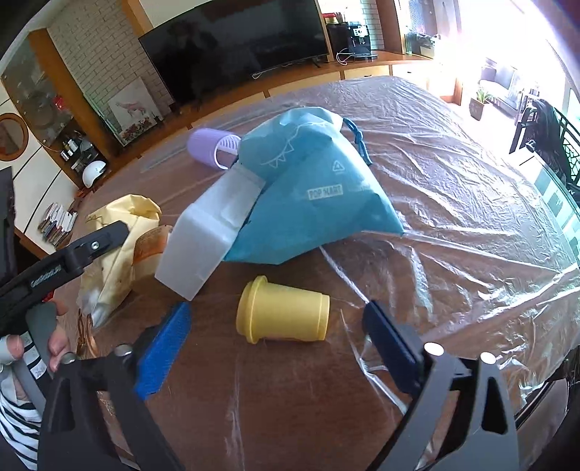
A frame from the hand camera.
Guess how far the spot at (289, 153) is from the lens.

Somewhere near 11.0cm.

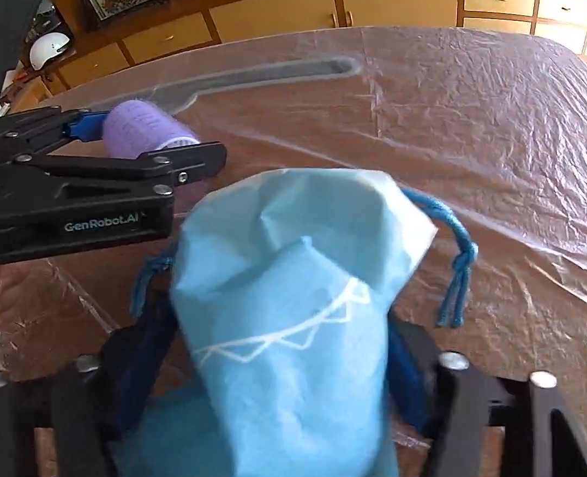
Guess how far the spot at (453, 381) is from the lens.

Somewhere near 7.1cm.

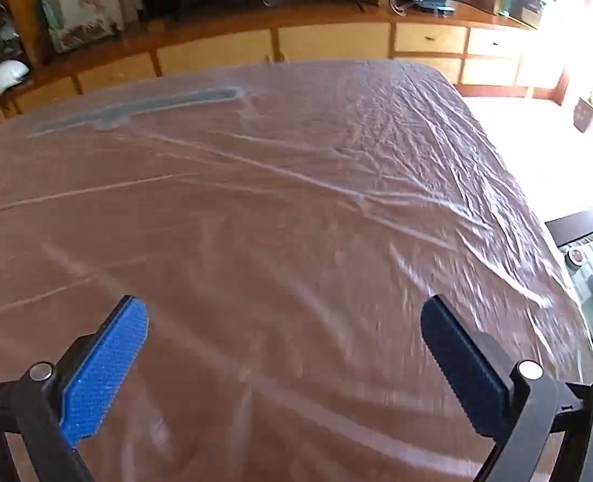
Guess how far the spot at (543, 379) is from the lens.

Somewhere near 6.2cm.

